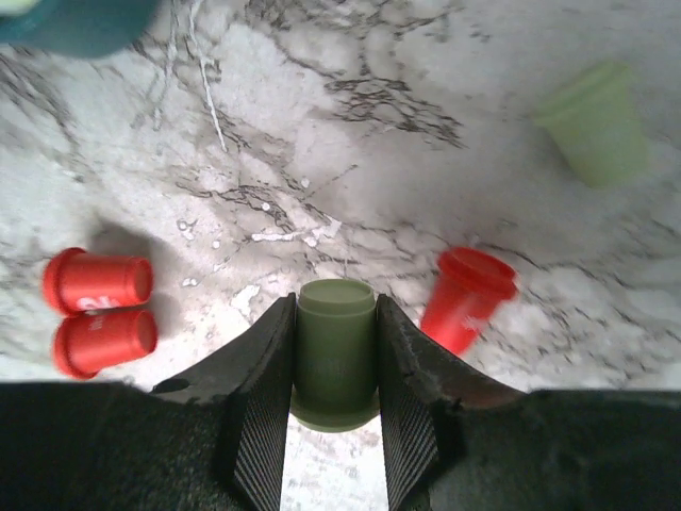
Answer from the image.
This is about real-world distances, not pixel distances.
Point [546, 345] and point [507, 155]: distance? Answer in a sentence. I get 9.3 cm.
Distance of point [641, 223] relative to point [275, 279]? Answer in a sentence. They're about 17.4 cm apart.
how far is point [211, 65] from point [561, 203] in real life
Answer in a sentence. It's about 18.0 cm.
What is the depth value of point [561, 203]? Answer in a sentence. The camera is 19.0 cm from point [561, 203].
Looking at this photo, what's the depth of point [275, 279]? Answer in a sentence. That's 21.8 cm.
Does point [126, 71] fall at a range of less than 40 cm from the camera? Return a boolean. true
